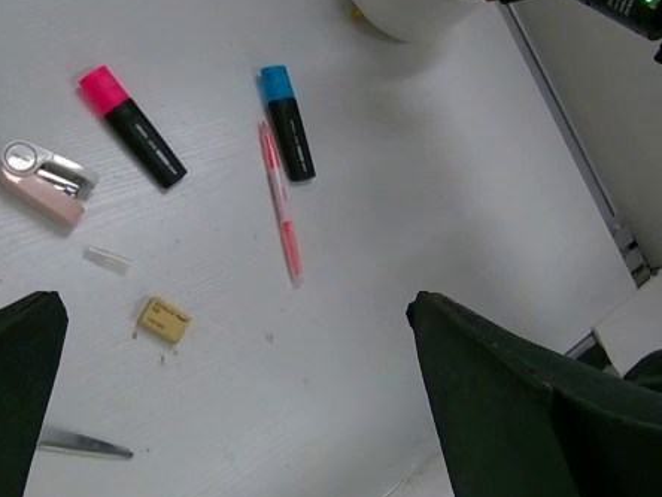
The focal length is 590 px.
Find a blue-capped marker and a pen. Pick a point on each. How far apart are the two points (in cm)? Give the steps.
Blue-capped marker: pixel (278, 88), depth ≈ 51.4 cm
Pen: pixel (288, 235), depth ≈ 49.5 cm
Offset in the image plane ≈ 12.9 cm
Depth offset = 51.4 − 49.5 = 1.9 cm
Straight-line distance = √(offset in the image plane² + depth offset²) = √(12.9² + 1.9²) = 13.0 cm
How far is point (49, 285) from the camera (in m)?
0.406
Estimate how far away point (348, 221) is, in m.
0.529
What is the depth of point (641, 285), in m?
0.705
